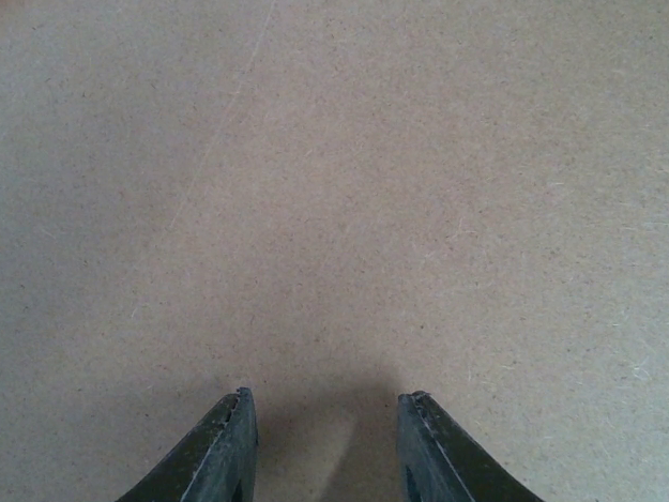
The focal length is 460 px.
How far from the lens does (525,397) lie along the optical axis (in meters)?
0.110

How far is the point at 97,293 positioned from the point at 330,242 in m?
0.062

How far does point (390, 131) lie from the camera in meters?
0.123

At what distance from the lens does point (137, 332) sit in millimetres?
116

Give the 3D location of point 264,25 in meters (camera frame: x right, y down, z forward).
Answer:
(-0.020, -0.064, 0.130)

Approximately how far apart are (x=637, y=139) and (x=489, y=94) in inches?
1.52

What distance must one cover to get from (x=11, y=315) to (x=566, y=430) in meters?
0.142

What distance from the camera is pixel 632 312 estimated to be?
0.113 metres

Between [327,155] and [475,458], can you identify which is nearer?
[475,458]

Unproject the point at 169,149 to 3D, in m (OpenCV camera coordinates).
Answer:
(-0.045, -0.028, 0.124)

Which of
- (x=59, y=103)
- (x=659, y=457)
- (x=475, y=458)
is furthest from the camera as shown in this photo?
(x=59, y=103)

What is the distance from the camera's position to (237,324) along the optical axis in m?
0.116

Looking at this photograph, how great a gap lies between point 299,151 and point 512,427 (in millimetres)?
86

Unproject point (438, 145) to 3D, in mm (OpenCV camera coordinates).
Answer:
(27, -28, 122)

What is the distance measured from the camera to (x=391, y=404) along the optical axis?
0.111 meters

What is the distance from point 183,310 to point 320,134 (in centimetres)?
5.8

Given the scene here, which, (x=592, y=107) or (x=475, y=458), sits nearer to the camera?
(x=475, y=458)

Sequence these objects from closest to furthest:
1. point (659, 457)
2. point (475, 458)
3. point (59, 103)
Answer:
point (475, 458), point (659, 457), point (59, 103)

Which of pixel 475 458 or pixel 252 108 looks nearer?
pixel 475 458

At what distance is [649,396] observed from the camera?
0.359 feet

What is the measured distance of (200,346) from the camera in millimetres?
115

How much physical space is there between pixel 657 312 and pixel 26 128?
0.173 metres

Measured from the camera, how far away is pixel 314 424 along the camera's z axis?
111 mm
